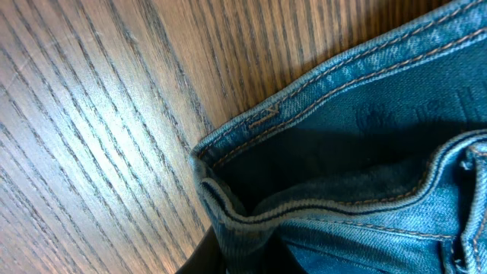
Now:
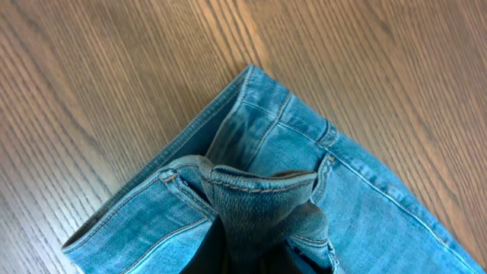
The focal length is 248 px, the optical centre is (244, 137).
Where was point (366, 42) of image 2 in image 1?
out of view
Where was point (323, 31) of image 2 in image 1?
out of view
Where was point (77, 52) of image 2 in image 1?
out of view
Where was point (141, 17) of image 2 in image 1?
out of view
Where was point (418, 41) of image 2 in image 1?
out of view
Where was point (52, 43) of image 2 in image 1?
out of view
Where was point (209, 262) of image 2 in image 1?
on the gripper
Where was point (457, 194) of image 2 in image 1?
out of view
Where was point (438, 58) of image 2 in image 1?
out of view
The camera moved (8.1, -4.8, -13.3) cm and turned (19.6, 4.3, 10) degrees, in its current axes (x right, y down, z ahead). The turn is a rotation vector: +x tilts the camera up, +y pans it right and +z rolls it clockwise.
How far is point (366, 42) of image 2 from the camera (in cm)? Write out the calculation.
Same point in image 1: out of view, so can't triangulate
Depth ≈ 23.4 cm
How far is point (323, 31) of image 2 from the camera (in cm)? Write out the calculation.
Same point in image 1: out of view, so can't triangulate
Depth ≈ 22.8 cm
